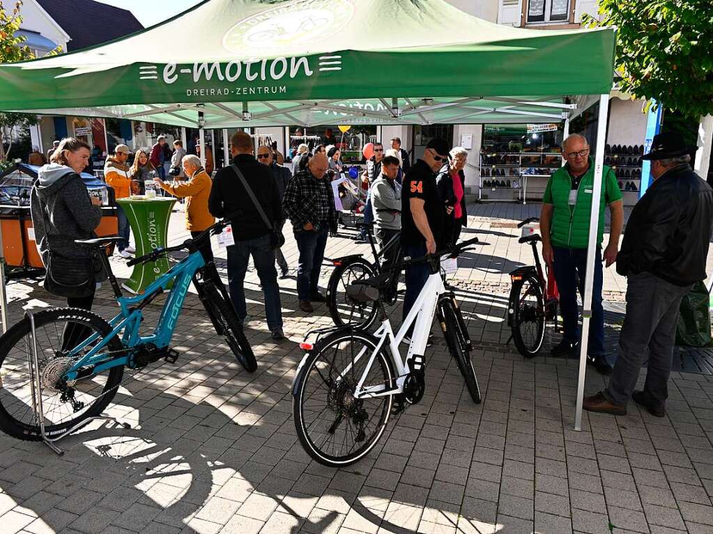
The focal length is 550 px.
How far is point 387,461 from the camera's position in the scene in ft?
11.4

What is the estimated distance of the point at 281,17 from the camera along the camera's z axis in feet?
16.5

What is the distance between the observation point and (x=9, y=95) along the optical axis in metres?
4.52

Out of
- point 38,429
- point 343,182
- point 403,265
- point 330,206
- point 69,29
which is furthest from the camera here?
point 69,29

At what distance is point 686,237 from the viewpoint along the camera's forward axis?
12.2 feet

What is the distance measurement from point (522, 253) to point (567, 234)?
17.1ft

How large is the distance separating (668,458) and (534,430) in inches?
32.9

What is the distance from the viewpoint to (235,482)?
3.22 m

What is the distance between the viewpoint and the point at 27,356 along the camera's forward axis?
3.59m

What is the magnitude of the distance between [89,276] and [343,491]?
2573mm

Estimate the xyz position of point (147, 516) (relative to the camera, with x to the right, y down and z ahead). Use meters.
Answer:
(-1.10, 1.32, 2.89)

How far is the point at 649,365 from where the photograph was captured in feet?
13.4

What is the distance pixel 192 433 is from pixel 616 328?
452 centimetres

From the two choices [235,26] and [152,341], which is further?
[235,26]

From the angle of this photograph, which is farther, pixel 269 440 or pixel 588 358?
pixel 588 358

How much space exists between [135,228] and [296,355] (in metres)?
3.17

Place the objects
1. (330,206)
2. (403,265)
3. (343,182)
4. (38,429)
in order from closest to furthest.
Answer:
(38,429), (403,265), (330,206), (343,182)

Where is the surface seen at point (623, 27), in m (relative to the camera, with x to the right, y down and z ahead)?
(2.48, -2.23, 5.10)

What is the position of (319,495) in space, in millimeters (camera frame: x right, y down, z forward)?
(-210, 1298, 3113)

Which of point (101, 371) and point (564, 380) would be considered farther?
point (564, 380)

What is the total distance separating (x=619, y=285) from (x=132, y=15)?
36051mm

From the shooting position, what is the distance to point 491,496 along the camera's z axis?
3.13m

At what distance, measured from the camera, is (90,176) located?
8.03 metres
